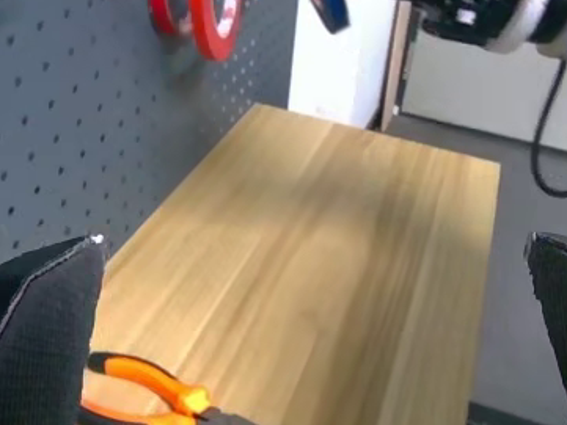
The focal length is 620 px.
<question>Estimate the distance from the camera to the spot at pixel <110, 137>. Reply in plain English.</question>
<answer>The distance from the camera to the spot at pixel <110, 137> is 16.9 inches.</answer>
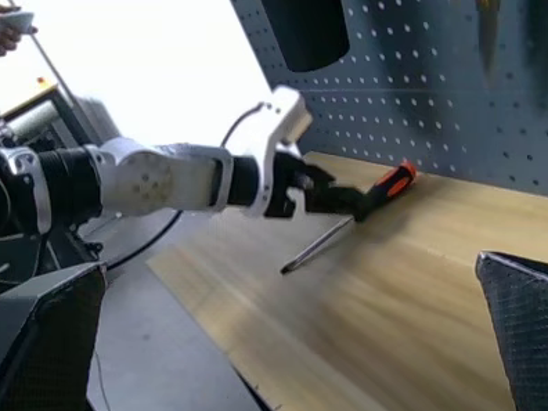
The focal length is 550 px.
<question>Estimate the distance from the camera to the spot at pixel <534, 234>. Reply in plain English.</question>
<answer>The distance from the camera to the spot at pixel <534, 234> is 17.3 inches.</answer>
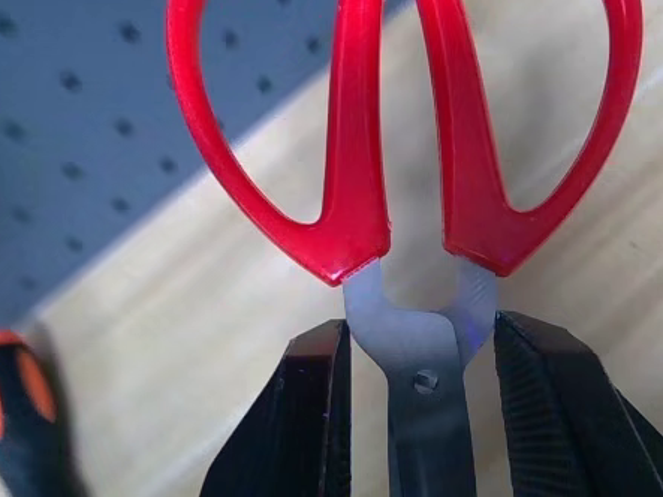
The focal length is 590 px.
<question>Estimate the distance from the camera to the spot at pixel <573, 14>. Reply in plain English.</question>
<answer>The distance from the camera to the spot at pixel <573, 14> is 8.2 inches.</answer>
